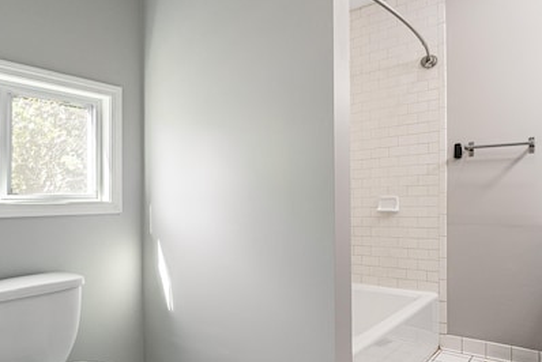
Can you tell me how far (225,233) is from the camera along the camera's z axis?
197 cm

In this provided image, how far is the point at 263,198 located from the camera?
181 centimetres

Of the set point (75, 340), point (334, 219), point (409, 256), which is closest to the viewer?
point (334, 219)

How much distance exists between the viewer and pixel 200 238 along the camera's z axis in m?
2.09

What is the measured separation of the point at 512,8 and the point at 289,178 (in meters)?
2.13

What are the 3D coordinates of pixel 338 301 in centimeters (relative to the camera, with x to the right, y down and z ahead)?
(27, 47, 158)

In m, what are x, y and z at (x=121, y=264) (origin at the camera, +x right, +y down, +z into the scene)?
(-0.82, 0.47, 2.35)

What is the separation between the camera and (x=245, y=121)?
1.89 m

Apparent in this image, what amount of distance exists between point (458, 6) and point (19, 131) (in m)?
2.85

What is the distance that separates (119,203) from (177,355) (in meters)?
0.88

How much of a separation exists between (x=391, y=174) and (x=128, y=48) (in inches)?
79.5

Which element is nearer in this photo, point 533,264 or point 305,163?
point 305,163

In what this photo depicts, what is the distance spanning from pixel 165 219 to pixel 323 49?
4.13 feet

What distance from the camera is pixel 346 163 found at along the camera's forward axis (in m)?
1.65

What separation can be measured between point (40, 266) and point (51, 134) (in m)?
0.68

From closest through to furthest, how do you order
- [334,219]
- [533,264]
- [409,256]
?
[334,219] < [533,264] < [409,256]

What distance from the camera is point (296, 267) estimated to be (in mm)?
1692

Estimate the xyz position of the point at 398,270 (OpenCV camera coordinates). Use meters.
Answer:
(1.00, 0.69, 3.09)

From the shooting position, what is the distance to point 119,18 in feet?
7.86

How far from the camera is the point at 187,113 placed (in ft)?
7.16

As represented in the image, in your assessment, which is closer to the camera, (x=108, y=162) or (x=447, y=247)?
(x=108, y=162)

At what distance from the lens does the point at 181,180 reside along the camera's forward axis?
2.20 meters

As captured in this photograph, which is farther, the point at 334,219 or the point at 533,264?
the point at 533,264
